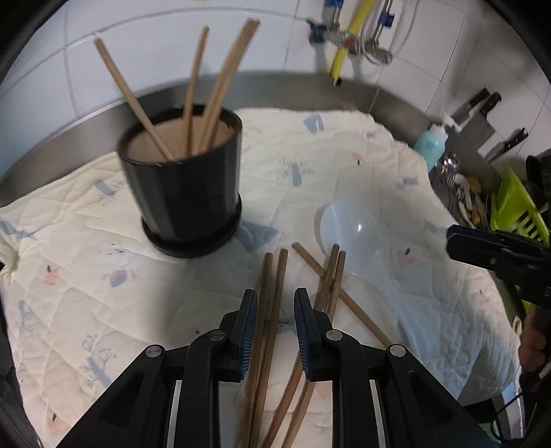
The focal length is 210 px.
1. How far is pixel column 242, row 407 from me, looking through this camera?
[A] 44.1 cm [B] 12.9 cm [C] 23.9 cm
[B] 12.9 cm
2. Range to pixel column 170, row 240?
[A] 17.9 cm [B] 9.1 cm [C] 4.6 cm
[A] 17.9 cm
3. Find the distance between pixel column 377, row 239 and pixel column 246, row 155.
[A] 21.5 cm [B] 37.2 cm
[A] 21.5 cm
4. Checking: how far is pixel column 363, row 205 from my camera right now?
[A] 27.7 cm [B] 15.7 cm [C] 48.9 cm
[A] 27.7 cm
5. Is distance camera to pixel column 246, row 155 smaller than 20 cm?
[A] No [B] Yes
[A] No
